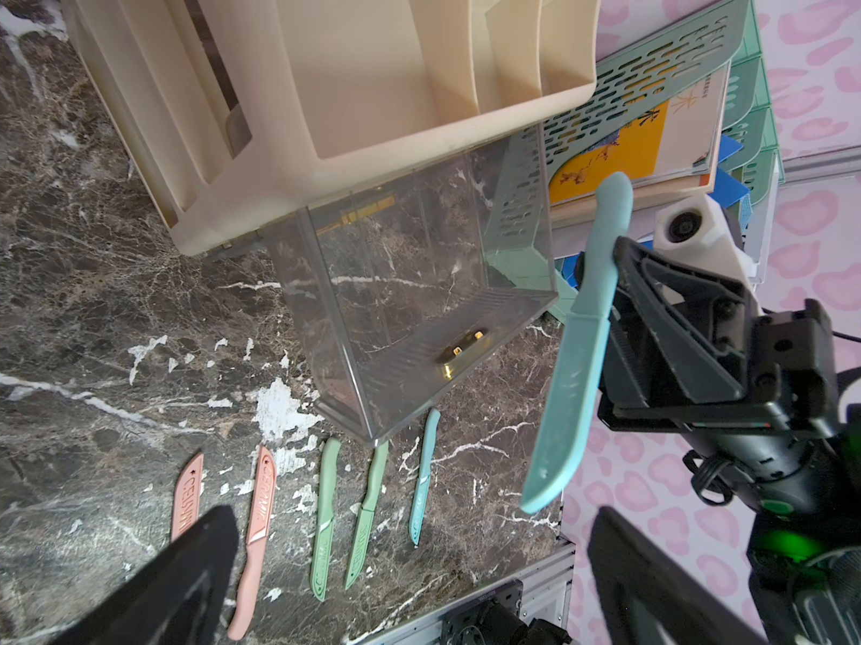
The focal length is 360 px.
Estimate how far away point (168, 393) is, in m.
0.304
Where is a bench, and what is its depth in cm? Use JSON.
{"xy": [48, 313], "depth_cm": 25.5}
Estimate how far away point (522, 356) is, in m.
0.628
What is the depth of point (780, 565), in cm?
20.8
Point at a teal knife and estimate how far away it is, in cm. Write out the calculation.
Location: (575, 358)
Edges: (545, 506), (626, 176)
Size in pixels = √((626 − 545)² + (506 − 176)²) = 340 px
Actual size ≈ 15.5 cm
Depth = focal length × actual size / size in pixels = 360 × 15.5 / 340 = 16.4 cm
